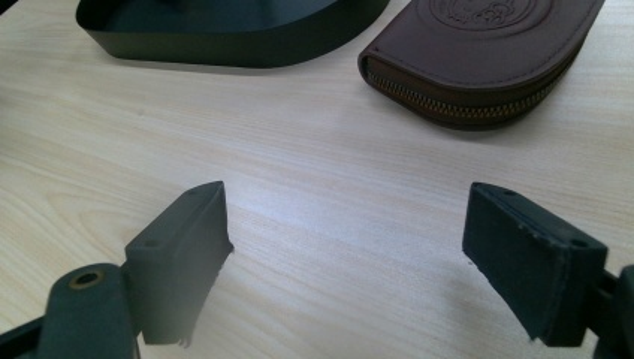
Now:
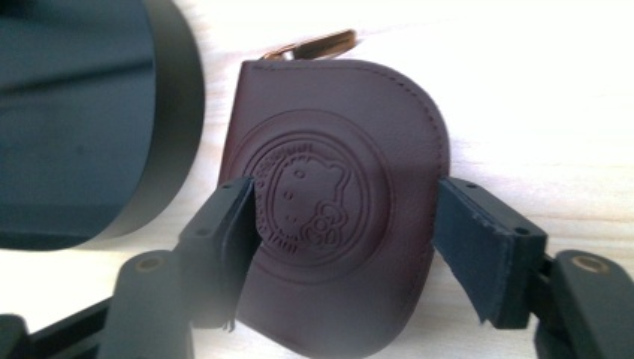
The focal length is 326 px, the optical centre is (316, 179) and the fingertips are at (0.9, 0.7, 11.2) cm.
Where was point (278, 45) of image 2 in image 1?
out of view
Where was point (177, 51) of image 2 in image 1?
out of view
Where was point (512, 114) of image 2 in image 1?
out of view
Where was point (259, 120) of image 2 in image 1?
out of view
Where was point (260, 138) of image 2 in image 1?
out of view
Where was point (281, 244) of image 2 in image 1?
[455, 20]
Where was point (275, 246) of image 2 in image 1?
[448, 22]
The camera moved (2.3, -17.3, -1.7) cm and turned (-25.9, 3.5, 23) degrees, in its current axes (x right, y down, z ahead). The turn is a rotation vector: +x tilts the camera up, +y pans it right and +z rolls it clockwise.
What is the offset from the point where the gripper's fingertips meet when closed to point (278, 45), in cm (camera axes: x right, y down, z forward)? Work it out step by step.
Same point in image 1: out of view, so can't triangulate
Depth ≈ 14.7 cm
Right of the camera = (x - centre x) × depth / focal length = (278 - 316) × 14.7 / 326 = -1.7 cm
Down from the camera = (y - centre y) × depth / focal length = (45 - 179) × 14.7 / 326 = -6.0 cm
From the fingertips = (right, down, depth) - fingertips = (-1.7, -6.0, 14.7) - (0.9, 0.7, 11.2) = (-2.6, -6.7, 3.5) cm
Between the fingers? no
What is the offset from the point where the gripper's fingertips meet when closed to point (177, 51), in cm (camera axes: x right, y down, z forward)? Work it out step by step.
Same point in image 1: out of view, so can't triangulate
Depth ≈ 14.3 cm
Right of the camera = (x - centre x) × depth / focal length = (177 - 316) × 14.3 / 326 = -6.1 cm
Down from the camera = (y - centre y) × depth / focal length = (51 - 179) × 14.3 / 326 = -5.6 cm
From the fingertips = (right, down, depth) - fingertips = (-6.1, -5.6, 14.3) - (0.9, 0.7, 11.2) = (-7.0, -6.3, 3.1) cm
Between the fingers? no
